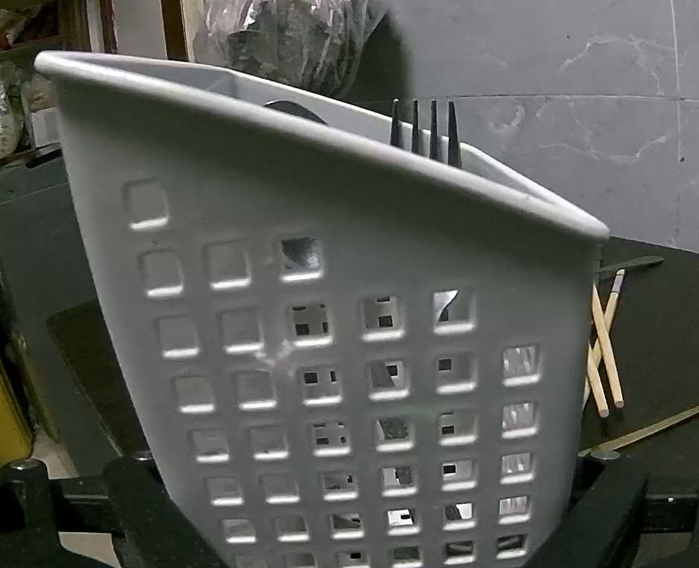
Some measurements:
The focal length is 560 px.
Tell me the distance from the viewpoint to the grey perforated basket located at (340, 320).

7.8 cm

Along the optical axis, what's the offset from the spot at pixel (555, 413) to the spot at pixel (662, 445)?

13.6 cm

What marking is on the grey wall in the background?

The grey wall has pale, marble-like veins.

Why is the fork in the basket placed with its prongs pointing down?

The fork's prongs are actually pointing up, above the basket's rim.

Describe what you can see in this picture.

A pale grey plastic basket with a slanted rim holds a fork and other items between two black gripper fingers, with wooden sticks on a dark surface to the right and a clear plastic bag behind.

